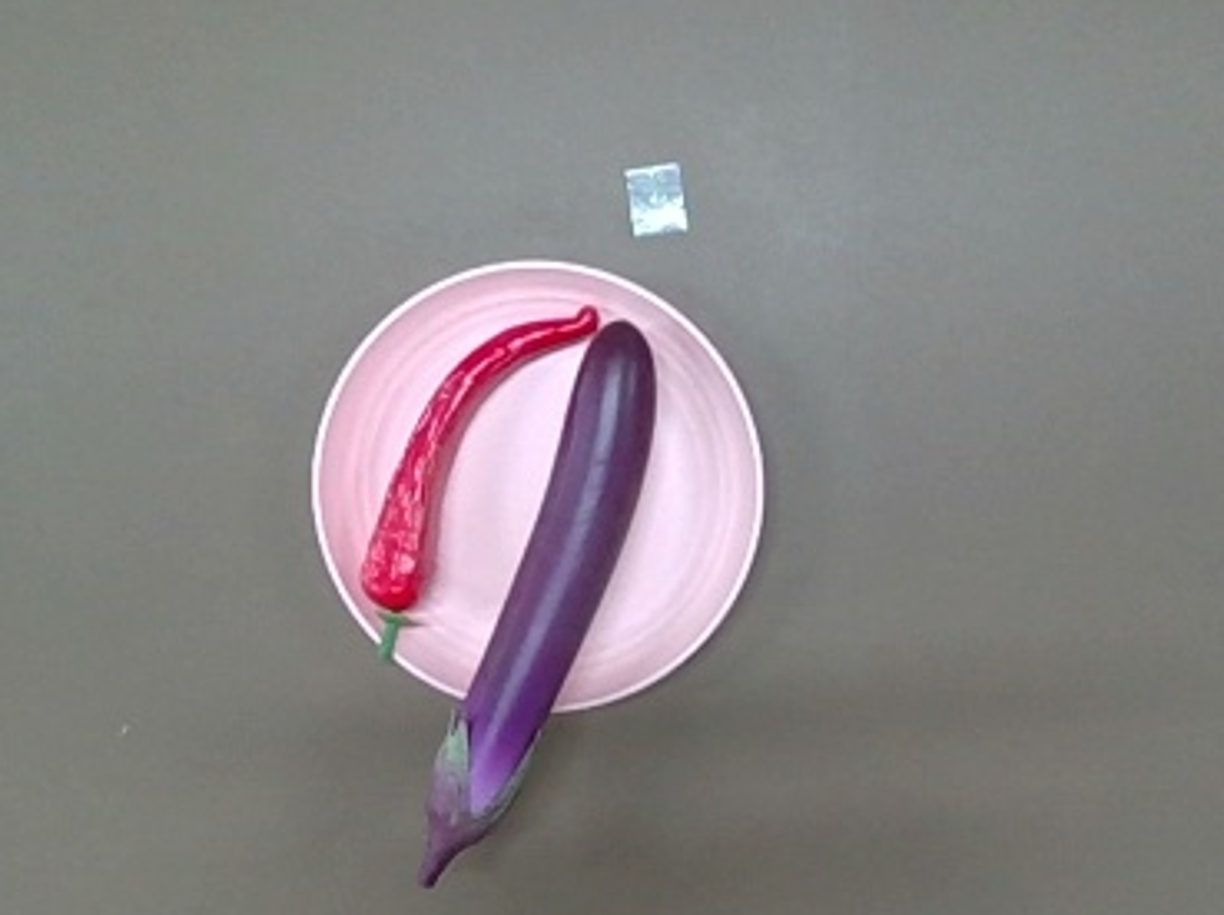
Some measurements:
How long is it, the purple eggplant? Reply in plain English. 23.3 centimeters, roughly.
How far should the jaws open to grab the purple eggplant? Reply in plain English. It measures about 3.5 centimeters.
I want to know how far the red chili is from the camera. Reply in plain English. I'd estimate 55.9 centimeters.
